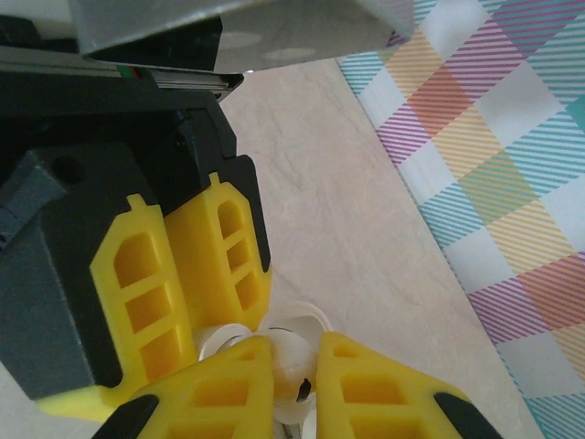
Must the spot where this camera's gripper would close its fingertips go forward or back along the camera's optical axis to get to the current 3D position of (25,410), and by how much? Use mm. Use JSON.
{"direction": "forward", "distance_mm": 181}

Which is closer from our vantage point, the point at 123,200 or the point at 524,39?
the point at 123,200

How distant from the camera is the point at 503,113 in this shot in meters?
0.533

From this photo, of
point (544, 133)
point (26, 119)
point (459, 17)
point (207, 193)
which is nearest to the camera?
point (26, 119)

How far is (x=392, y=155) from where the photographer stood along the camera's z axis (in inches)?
27.35

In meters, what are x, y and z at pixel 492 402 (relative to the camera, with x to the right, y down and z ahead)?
(0.291, 0.259, 0.507)

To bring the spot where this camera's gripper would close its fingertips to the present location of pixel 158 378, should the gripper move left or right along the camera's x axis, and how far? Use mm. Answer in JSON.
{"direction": "left", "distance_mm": 31}

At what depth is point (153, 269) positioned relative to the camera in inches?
3.19

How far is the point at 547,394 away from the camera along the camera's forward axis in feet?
1.754

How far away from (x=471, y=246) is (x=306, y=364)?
59.2cm

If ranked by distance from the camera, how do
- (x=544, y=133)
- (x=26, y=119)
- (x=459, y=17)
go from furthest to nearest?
1. (x=459, y=17)
2. (x=544, y=133)
3. (x=26, y=119)

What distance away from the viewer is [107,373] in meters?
0.070

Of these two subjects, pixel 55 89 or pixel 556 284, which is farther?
pixel 556 284

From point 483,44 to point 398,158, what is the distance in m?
0.225

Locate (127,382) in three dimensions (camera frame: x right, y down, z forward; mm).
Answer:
(-33, 34, 74)

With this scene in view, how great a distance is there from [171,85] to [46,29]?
0.034 m

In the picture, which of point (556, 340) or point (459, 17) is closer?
point (556, 340)

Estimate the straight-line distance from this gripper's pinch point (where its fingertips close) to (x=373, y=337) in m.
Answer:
0.403

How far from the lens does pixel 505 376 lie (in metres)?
0.546

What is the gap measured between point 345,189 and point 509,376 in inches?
15.23

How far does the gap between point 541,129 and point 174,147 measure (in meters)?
0.566

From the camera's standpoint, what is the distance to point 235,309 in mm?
105

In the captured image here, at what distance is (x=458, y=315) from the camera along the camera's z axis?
56.2cm

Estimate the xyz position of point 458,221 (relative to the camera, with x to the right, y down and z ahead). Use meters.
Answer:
(0.290, 0.002, 0.609)

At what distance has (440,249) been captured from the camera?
62.3 centimetres

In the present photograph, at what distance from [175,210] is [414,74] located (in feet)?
2.128

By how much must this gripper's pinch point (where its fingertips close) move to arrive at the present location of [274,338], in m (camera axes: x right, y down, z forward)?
(-0.005, -0.005, -0.002)
